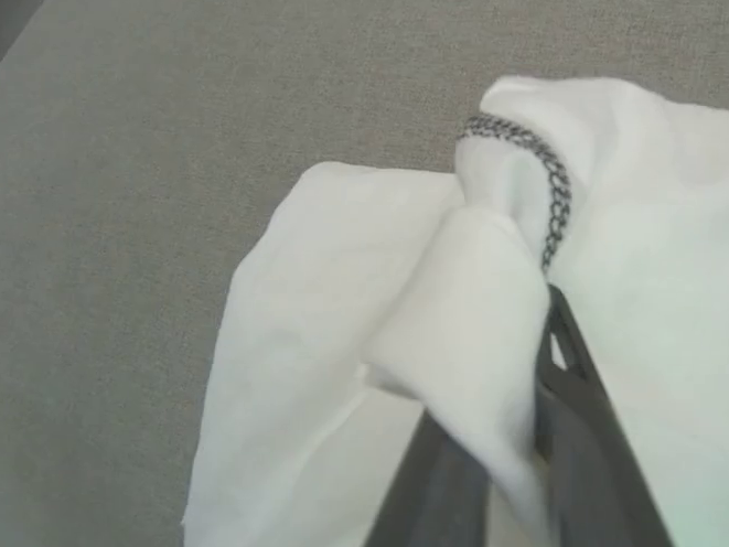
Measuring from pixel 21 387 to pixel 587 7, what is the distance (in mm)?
382

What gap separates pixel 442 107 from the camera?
10.50 inches

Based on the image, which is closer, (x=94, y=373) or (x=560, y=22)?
(x=560, y=22)

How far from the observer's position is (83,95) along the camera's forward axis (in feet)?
1.484

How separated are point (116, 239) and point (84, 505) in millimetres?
144

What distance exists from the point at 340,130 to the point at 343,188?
62 millimetres

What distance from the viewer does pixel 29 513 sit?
0.339 metres

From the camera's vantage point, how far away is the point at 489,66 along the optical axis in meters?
0.262

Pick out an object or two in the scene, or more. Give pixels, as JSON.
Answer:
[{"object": "stitched hem", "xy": [558, 194]}]

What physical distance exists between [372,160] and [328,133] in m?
0.037

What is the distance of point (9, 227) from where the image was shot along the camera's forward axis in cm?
43.0

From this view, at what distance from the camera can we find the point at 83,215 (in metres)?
0.384

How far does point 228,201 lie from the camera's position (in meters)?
0.316

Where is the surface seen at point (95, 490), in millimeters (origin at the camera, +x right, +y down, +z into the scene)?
(-131, 108, 309)

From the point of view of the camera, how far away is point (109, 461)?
30.7 cm

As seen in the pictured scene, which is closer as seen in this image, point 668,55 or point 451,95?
point 668,55

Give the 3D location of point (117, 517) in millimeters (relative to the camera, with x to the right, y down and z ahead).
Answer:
(-115, 117, 295)

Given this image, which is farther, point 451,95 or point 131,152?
point 131,152
